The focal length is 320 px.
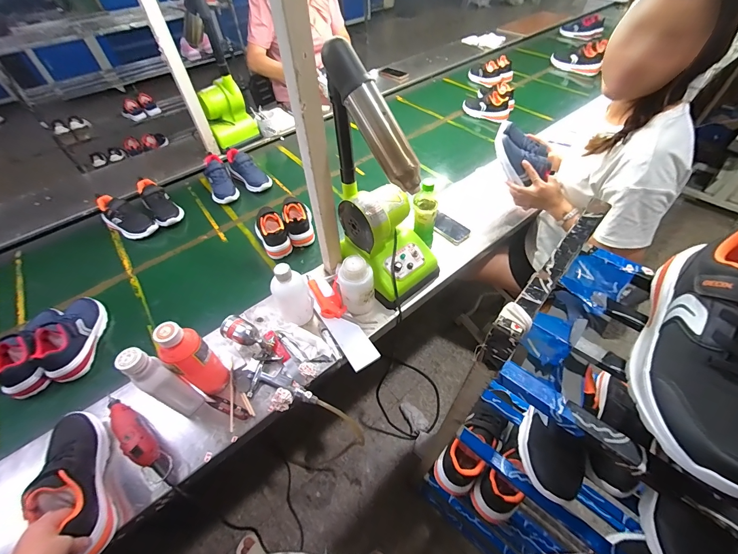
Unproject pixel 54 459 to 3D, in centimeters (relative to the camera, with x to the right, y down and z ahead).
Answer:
(-52.8, 30.6, 53.2)

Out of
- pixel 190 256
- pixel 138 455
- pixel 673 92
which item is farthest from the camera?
pixel 190 256

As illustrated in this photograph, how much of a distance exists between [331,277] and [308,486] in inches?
33.83

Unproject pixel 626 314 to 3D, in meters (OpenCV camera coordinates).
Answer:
(0.305, 0.045, 0.375)

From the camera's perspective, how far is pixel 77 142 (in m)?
1.622

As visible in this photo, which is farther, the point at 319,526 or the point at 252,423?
the point at 319,526

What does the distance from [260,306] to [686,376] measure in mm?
786

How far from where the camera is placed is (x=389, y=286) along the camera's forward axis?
77.6 centimetres

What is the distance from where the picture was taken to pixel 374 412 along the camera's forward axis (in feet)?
4.451

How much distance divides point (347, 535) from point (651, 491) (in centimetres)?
101.9

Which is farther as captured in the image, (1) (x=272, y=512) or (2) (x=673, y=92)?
(1) (x=272, y=512)

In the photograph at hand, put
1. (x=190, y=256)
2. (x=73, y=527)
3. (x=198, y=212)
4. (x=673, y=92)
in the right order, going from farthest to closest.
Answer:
(x=198, y=212) > (x=190, y=256) > (x=673, y=92) > (x=73, y=527)

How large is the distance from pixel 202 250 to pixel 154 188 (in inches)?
11.28

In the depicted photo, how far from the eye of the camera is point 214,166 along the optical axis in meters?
1.136

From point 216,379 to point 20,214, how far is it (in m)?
0.994

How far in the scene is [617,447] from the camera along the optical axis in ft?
0.942

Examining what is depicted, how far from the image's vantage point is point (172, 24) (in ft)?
5.364

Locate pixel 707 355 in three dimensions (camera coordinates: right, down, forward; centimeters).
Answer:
(29.0, 6.7, 27.1)

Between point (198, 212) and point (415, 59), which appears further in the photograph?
point (415, 59)

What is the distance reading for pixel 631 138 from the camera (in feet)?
2.275

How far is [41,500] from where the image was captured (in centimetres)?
48.6

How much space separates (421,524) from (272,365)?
0.894 meters

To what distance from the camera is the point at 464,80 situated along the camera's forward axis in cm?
182.3
